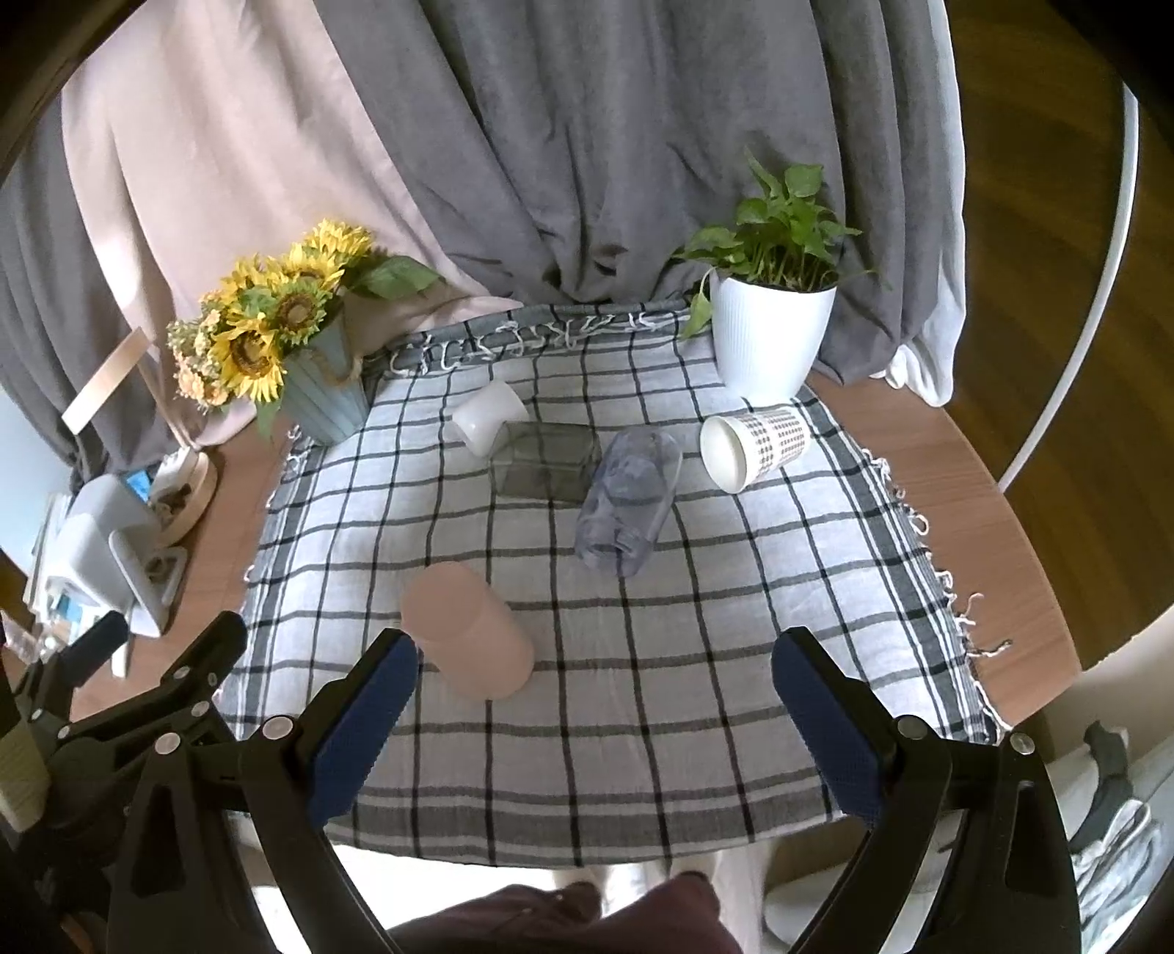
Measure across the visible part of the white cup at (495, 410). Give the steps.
Actual span ≈ 7.3 cm
Edges: (463, 441), (515, 392)
Span in pixels = √((515 − 463)² + (441 − 392)²) = 71 px
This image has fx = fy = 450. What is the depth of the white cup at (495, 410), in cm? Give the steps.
Depth = focal length × actual span ÷ span in pixels = 450 × 7.3 ÷ 71 = 46.3 cm
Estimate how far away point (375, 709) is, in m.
0.085
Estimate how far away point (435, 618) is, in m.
0.256
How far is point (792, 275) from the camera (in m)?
0.405
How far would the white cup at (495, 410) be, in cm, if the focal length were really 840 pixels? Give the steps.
Depth = focal length × actual span ÷ span in pixels = 840 × 7.3 ÷ 71 = 86.4 cm
